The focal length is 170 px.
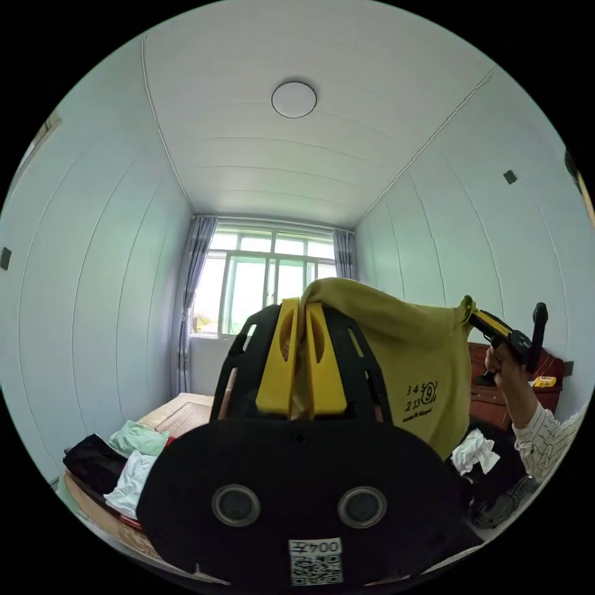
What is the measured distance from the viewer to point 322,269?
3.463 meters

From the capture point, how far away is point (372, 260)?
9.457 feet

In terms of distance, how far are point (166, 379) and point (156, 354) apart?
520 millimetres

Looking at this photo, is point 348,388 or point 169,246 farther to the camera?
point 169,246

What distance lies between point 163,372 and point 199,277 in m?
1.726

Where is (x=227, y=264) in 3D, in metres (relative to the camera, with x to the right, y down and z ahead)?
(-1.361, -0.723, 3.080)

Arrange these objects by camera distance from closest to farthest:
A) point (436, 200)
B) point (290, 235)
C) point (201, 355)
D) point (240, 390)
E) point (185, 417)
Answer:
point (240, 390) → point (185, 417) → point (436, 200) → point (201, 355) → point (290, 235)

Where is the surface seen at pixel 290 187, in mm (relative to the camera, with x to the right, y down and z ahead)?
(-143, -1939, 2571)

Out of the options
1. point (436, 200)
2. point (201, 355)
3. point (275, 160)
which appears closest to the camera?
point (436, 200)

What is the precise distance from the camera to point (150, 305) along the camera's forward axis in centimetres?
189.1

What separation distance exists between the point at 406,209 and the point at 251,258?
2.786 metres

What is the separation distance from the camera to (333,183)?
96.72 inches

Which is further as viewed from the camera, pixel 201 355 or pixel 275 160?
pixel 201 355

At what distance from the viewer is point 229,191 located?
2548 mm

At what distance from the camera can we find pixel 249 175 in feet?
7.395

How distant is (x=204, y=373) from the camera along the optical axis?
100.21 inches

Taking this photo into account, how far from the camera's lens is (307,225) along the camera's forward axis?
351.0cm

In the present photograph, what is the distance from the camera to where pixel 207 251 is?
288.9cm

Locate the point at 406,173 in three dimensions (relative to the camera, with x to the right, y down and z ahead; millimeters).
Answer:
(1584, -1908, 1851)

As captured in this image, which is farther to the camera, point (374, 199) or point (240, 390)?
point (374, 199)

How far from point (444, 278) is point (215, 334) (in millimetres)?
3350

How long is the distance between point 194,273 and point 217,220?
1177 mm

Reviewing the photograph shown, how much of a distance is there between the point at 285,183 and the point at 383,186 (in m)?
1.671
